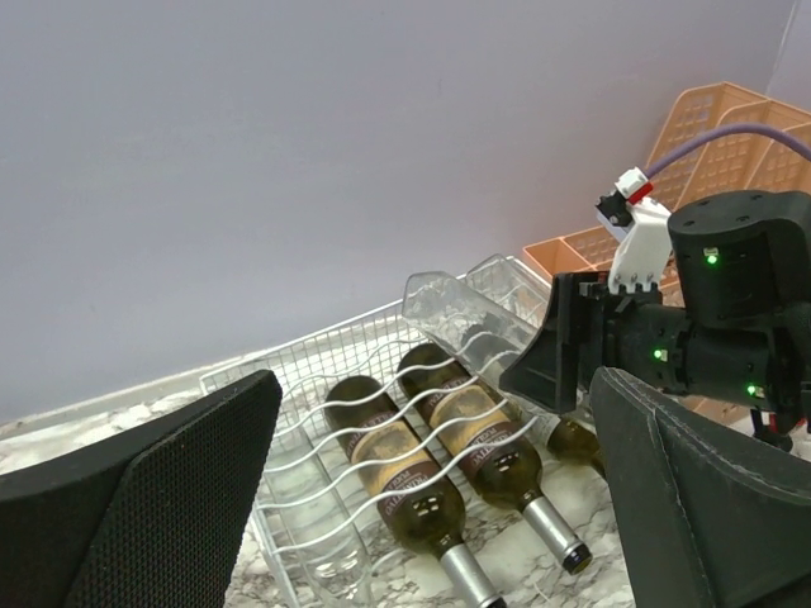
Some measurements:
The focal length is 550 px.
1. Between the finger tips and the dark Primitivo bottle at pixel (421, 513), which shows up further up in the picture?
The finger tips.
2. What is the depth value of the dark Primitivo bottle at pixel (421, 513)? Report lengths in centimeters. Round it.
49 cm.
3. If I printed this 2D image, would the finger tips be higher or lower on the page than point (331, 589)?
Higher.
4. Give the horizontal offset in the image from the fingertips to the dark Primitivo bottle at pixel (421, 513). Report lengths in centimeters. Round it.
Left by 3 cm.
